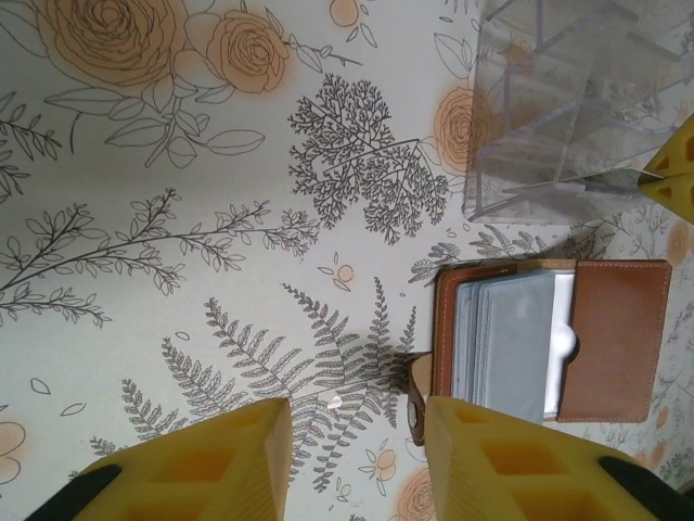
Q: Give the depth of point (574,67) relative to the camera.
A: 16.5cm.
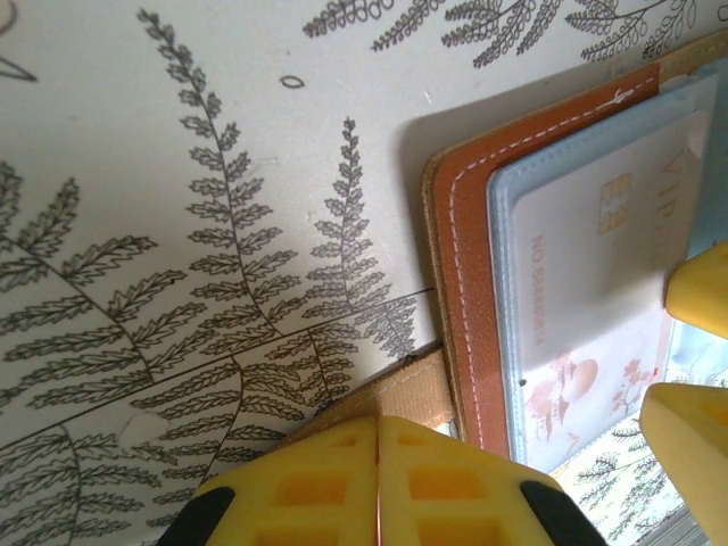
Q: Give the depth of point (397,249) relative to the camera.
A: 8.0cm.
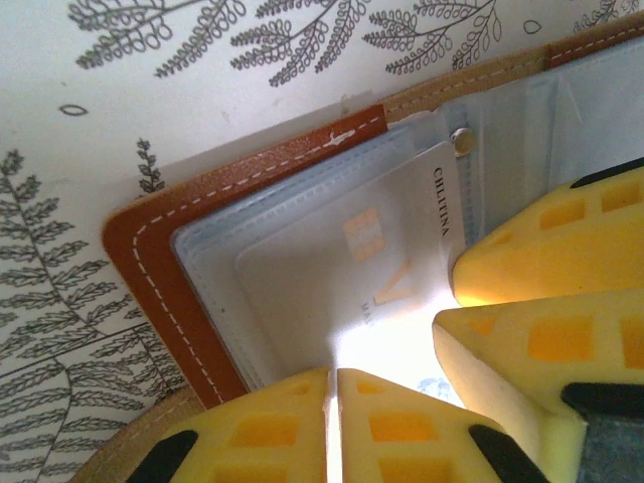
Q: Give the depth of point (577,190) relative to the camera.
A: 9.7cm.
